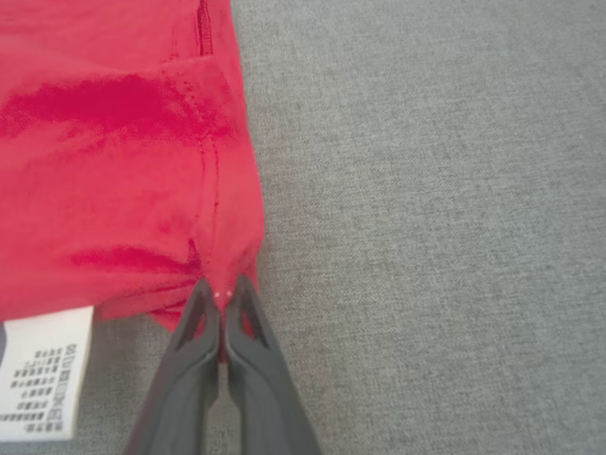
sensor-to-point (485, 71) distance: 7.7 inches
estimated 3D distance, point (473, 299) to point (575, 393): 1.6 inches
point (321, 249) range from camera: 5.7 inches
camera-to-point (376, 243) distance: 5.8 inches
point (220, 165) depth value: 6.0 inches
point (473, 299) depth estimate: 5.5 inches
3D distance between point (220, 165) and point (485, 71): 4.9 inches
measured depth of point (575, 393): 5.0 inches
